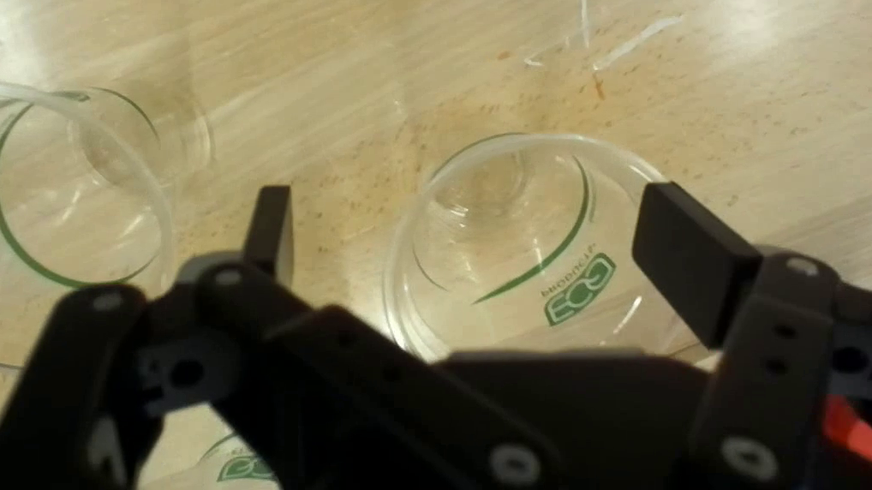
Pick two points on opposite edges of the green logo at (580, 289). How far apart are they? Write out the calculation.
True size ≈ 4.5 cm
Endpoints: (548, 322), (611, 260)
Apparent size = √((611 − 548)² + (322 − 260)²) = 88 px
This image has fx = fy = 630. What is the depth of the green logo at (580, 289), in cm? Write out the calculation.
Depth = focal length × true size ÷ apparent size = 630 × 4.5 ÷ 88 = 32.2 cm
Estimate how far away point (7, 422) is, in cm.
7.9
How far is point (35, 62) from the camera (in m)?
0.287
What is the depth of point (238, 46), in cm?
28.5
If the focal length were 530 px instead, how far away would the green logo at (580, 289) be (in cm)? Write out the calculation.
Depth = focal length × true size ÷ apparent size = 530 × 4.5 ÷ 88 = 27.1 cm
